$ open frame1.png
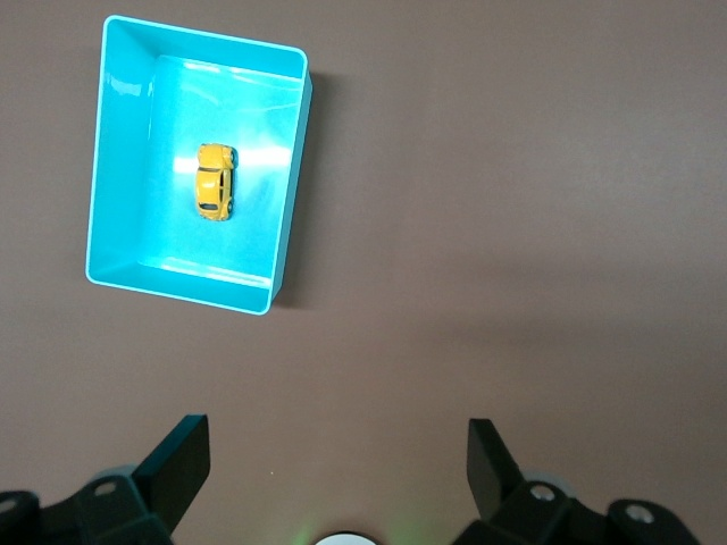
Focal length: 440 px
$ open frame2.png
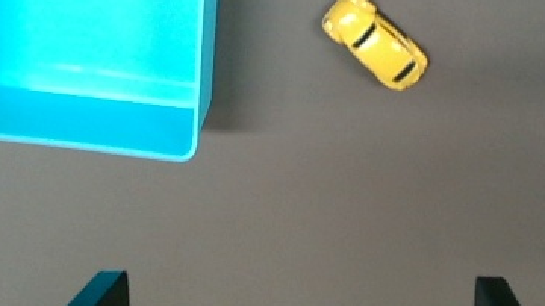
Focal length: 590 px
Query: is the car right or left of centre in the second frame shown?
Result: right
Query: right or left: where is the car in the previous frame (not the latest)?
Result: left
